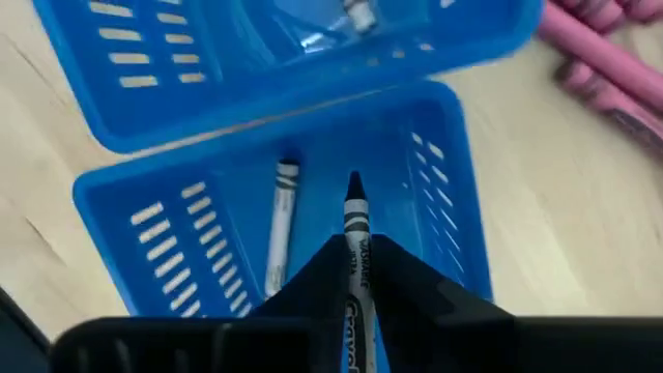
Input: Tell the distance of the fingers tips to the grey crayon seen at (x=355, y=224).
Output: Around 1.0 centimeters
